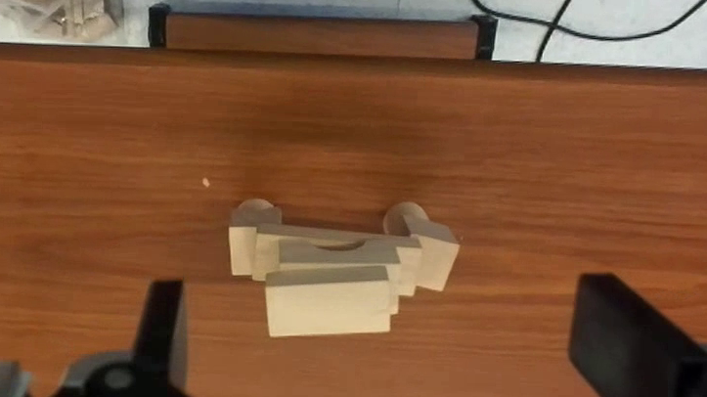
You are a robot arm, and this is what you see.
1. What is the depth value of the reddish-brown table seen at [75, 134]?
approximately 43.8 centimeters
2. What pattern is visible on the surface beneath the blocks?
The surface displays a streaked wood-grain pattern.
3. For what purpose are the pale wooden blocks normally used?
They are normally used for building and stacking structures during play.
4. Looking at this photo, would you say the pile blocks seen at [436, 255] is nearer to the camera than pixel [52, 9]?
yes
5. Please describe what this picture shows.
The picture shows a group of pale wooden blocks on a reddish-brown wooden surface, with dark gripper fingers at the lower edges and dark cables on the pale floor at the top right.
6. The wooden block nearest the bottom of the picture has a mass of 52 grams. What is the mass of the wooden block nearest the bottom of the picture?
The block has a mass of 52 grams.
